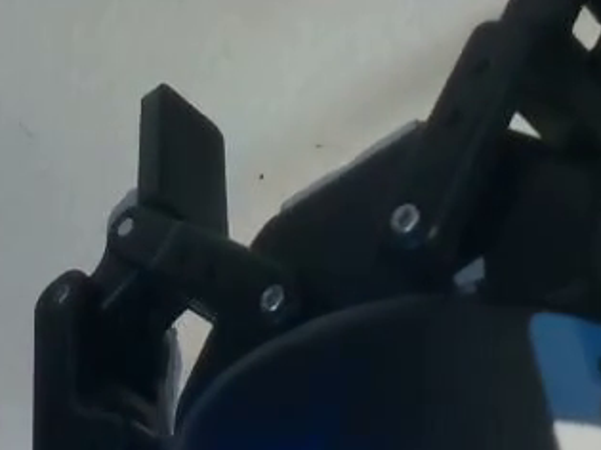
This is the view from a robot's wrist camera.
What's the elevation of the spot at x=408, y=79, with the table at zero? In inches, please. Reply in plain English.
Relative to the table, the height of the spot at x=408, y=79 is 0.0 inches.

